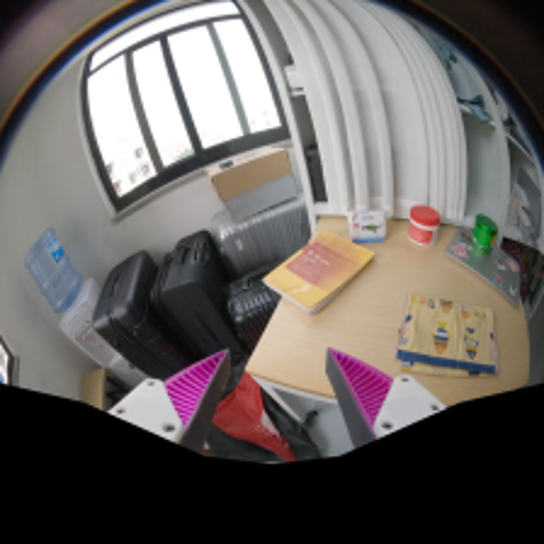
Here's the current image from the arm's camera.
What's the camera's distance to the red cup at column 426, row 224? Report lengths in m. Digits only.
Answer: 0.441
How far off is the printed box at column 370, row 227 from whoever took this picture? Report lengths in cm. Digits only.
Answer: 52.3
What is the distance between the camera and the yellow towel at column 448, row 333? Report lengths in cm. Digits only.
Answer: 28.0
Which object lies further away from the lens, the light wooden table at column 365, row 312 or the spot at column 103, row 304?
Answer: spot at column 103, row 304
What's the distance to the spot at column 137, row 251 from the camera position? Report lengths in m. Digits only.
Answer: 0.984
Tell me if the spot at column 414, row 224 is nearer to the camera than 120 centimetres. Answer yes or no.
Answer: Yes
